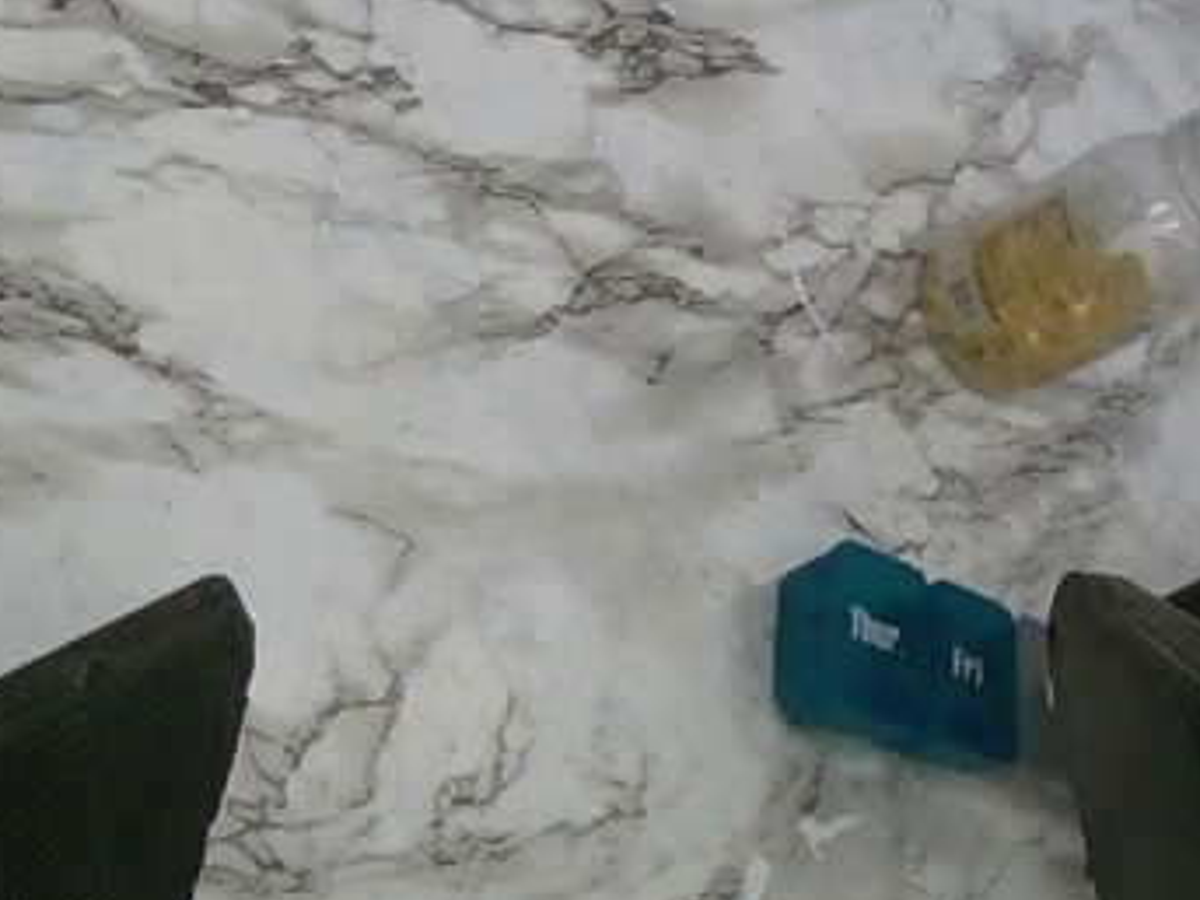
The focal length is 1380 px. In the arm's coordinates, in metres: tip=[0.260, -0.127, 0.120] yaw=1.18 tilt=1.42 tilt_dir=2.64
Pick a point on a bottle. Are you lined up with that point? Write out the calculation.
Bottle: pixel (1135, 232)
Going straight down, the gripper lands at: (277, 809)
Error right in the picture ≈ 0.169 m
Error up in the picture ≈ 0.150 m
Picture right, in the arm's axes = (cos(yaw), sin(yaw)) = (cos(1.18), sin(1.18)) = (0.381, 0.925)
Picture up, in the arm's axes = (-sin(yaw), cos(yaw)) = (-0.925, 0.381)
Move = error right × picture right + error up × picture up = 0.169 × (0.381, 0.925) + 0.150 × (-0.925, 0.381) = (-0.074, 0.213) m
Target = tip + move = (0.260, -0.127) + (-0.074, 0.213) = (0.186, 0.086) m
Length of the move = √((-0.074)² + 0.213²) = 0.225 m
Lined up (within 0.02 m)? 0.225 ≥ 0.02, so no
